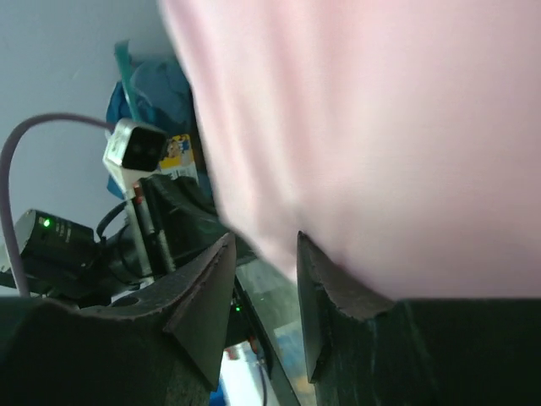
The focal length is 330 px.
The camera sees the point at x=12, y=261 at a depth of 26 centimetres.
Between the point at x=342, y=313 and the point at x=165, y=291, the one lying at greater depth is the point at x=165, y=291.
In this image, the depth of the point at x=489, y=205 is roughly 9 centimetres.
